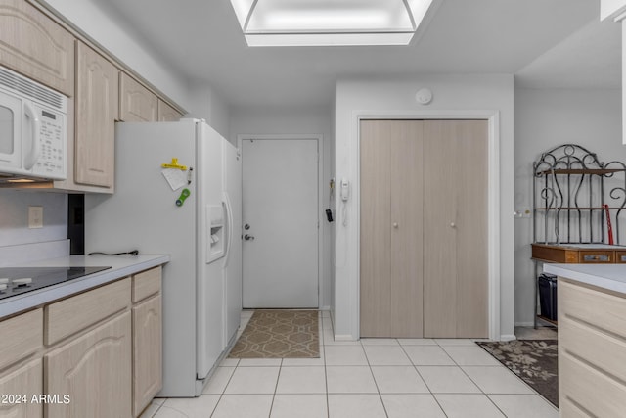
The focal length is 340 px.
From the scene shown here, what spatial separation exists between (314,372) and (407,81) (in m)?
2.55

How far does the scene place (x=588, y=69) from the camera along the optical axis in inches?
118

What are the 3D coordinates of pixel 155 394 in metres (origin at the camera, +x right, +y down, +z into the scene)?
(-0.92, 1.07, 1.96)

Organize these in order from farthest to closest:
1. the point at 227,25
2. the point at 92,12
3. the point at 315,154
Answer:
1. the point at 315,154
2. the point at 227,25
3. the point at 92,12

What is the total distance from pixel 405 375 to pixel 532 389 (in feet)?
2.62

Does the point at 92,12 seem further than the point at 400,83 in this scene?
No

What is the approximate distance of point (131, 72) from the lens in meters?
2.26

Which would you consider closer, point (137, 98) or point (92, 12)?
point (92, 12)

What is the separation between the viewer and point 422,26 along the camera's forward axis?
2.22 meters

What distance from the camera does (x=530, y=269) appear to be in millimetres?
3410

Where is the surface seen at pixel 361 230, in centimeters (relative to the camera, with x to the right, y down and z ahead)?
(44, 20, 309)

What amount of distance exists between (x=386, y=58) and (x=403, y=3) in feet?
1.52

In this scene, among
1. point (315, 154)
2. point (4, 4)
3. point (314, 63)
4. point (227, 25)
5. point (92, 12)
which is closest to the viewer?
point (4, 4)

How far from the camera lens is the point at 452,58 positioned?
2.71 meters

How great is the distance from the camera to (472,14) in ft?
6.91

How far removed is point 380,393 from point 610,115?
3.61 m

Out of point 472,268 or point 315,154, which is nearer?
point 472,268

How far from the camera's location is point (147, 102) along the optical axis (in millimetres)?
2449

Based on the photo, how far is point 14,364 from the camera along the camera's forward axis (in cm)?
105

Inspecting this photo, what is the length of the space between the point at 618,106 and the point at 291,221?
11.9ft

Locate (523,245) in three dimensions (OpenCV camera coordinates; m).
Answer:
(2.12, 0.36, 3.40)

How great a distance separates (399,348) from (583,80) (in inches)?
121

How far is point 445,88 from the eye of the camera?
120 inches
